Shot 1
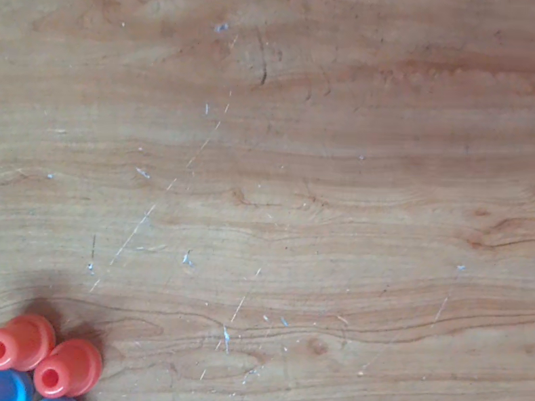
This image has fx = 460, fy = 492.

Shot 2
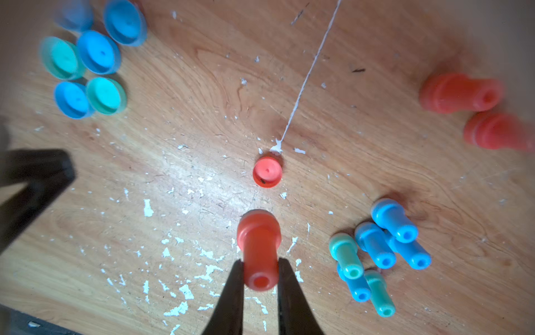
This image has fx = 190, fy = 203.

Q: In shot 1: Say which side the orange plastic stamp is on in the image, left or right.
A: Left.
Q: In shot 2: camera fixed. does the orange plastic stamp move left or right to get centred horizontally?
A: Left.
